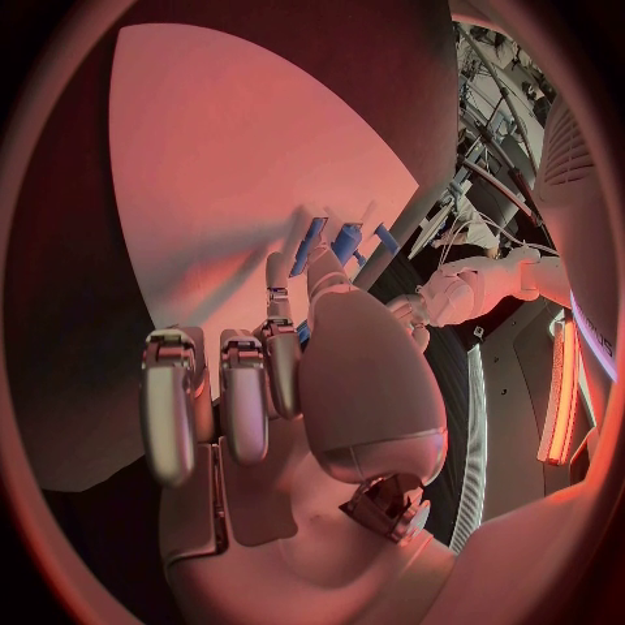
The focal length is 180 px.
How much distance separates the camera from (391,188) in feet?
0.64

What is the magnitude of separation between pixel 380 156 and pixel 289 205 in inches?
4.12

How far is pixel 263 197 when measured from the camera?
9.5cm

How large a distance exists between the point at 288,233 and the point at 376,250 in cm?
31.6

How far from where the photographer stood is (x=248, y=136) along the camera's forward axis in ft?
0.21

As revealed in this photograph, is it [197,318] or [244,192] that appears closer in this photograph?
[244,192]

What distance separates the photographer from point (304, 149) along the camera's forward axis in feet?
0.28

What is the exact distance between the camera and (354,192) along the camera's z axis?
0.494 feet

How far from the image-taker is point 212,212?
0.258ft

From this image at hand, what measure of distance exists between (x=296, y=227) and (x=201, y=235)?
0.07m

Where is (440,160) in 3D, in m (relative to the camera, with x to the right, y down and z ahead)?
(0.274, -0.250, 0.247)

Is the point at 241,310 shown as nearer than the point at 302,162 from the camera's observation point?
No

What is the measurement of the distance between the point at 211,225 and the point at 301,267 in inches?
3.39

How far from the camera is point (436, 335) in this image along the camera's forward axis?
75.41 inches

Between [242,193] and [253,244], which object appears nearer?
[242,193]

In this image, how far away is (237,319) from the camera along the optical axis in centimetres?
17.0

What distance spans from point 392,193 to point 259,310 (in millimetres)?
218

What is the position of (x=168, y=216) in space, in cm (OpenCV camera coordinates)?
(-6.5, -3.6, 6.2)

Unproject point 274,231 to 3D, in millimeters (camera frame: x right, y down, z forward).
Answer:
(-25, -47, 121)

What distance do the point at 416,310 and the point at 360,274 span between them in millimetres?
154

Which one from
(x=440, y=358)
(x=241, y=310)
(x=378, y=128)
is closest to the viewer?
(x=378, y=128)

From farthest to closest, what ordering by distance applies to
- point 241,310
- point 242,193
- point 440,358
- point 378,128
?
point 440,358 → point 241,310 → point 378,128 → point 242,193

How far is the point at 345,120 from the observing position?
86mm
